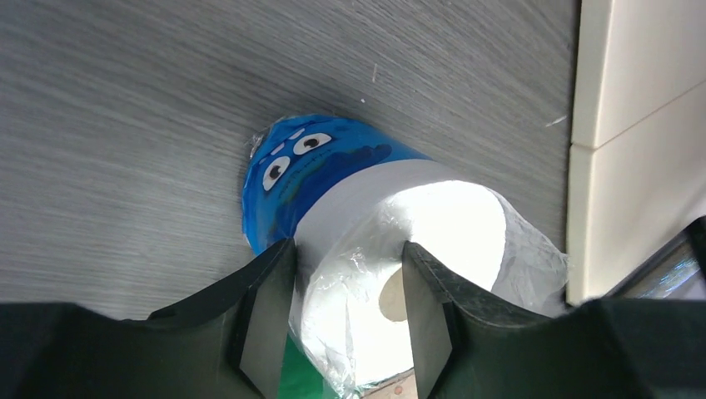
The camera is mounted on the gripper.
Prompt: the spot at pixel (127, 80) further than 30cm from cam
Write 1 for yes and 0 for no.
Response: 0

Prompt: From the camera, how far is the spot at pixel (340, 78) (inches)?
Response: About 8.3in.

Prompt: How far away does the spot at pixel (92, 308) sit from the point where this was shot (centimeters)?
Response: About 21.0cm.

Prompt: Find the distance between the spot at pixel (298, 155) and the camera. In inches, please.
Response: About 6.7in.

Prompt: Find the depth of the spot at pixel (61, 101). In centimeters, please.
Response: About 16.0cm.

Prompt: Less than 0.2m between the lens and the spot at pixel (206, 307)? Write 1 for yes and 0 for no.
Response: 1

